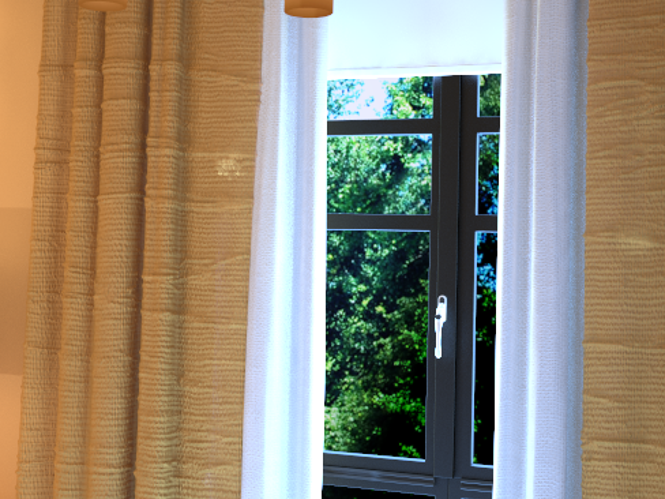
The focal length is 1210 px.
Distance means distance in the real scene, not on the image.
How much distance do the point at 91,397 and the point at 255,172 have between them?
0.83 m

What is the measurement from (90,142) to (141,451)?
3.08 ft

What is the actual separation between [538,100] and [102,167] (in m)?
1.29

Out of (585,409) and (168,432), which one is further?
(168,432)

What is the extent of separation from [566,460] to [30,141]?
6.45 feet

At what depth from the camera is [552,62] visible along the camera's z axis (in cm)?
326

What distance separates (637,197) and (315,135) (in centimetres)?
91

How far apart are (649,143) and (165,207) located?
1357mm

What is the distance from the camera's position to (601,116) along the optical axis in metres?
3.22

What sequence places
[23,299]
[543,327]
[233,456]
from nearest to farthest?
[543,327], [233,456], [23,299]

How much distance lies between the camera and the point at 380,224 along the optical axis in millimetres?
3807

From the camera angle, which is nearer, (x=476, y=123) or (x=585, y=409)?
(x=585, y=409)

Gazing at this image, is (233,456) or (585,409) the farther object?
(233,456)

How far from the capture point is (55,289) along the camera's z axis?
370 cm

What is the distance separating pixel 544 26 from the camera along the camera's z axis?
327cm

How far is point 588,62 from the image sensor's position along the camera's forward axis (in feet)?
10.6

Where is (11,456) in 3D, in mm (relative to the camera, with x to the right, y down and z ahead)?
(-1046, 674, 3901)

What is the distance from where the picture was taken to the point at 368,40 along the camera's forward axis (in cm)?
381

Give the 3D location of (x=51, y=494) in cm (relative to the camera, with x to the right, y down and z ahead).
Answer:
(-86, 75, 369)

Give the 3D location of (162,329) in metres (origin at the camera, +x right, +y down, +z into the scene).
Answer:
(-0.50, 0.23, 3.52)

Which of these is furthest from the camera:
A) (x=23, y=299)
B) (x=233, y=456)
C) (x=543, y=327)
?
(x=23, y=299)

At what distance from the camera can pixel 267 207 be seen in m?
3.48

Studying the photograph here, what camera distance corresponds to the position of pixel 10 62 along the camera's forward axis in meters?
3.97
